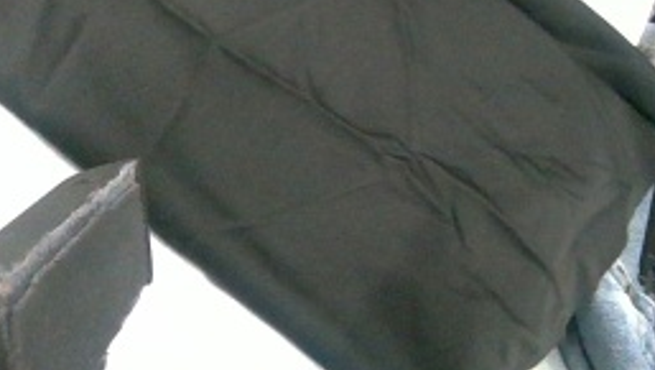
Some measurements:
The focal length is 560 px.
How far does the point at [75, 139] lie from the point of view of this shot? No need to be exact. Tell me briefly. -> It's 13 cm away.
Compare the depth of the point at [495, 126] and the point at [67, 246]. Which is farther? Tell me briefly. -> The point at [495, 126], I'd say.
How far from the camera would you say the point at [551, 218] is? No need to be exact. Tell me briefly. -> It's roughly 16 cm from the lens.
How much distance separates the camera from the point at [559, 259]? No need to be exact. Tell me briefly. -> About 16 cm from the camera.
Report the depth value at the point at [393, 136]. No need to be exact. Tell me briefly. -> About 16 cm.
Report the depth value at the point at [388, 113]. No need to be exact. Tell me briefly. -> Maybe 16 cm.
